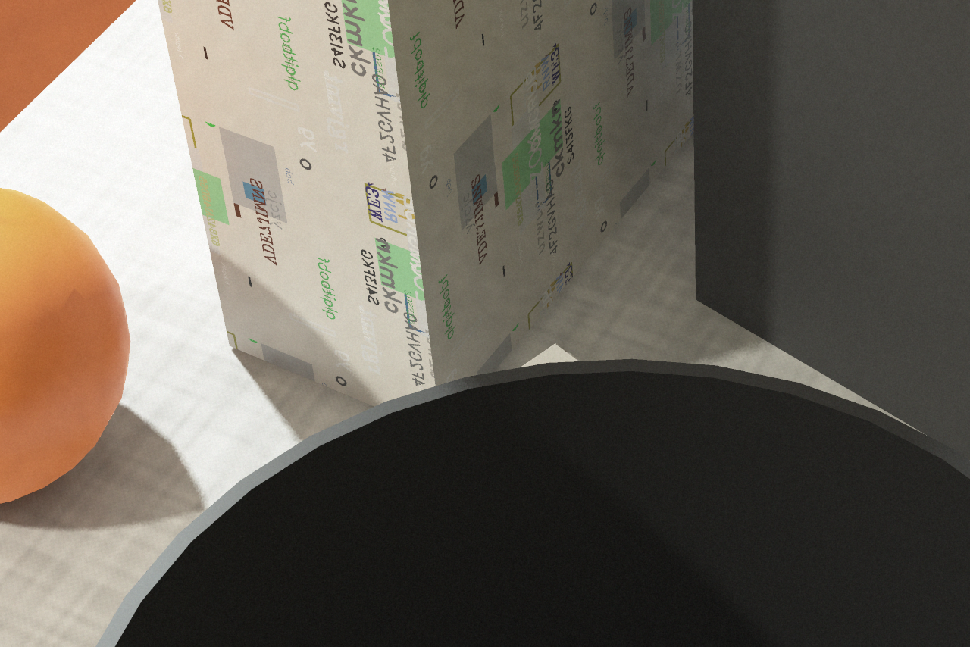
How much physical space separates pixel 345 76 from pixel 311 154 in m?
0.028

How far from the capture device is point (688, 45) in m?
0.581

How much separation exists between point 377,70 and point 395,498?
9.1cm

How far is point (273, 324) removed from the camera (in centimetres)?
54.3

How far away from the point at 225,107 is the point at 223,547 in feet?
0.427

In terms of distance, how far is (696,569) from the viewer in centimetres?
44.7

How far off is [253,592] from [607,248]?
7.43 inches

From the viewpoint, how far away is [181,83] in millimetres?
503

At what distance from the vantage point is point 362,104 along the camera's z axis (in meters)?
0.474

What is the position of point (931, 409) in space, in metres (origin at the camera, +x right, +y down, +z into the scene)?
(0.098, 0.019, 0.519)

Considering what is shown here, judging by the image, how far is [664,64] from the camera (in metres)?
0.573

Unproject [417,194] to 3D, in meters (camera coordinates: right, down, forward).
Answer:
(-0.014, -0.027, 0.486)

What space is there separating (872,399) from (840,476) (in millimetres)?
121

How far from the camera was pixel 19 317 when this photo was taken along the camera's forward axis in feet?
1.606

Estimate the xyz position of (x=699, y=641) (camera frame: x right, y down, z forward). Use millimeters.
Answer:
(42, 62, 461)

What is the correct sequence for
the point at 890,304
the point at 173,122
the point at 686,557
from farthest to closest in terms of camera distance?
the point at 173,122, the point at 890,304, the point at 686,557

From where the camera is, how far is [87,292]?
0.503 metres

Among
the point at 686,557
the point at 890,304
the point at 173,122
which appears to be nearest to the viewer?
the point at 686,557

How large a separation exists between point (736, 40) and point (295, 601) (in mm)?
157

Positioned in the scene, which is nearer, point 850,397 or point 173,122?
point 850,397

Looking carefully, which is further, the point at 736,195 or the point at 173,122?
the point at 173,122

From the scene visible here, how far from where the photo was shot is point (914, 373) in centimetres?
51.6
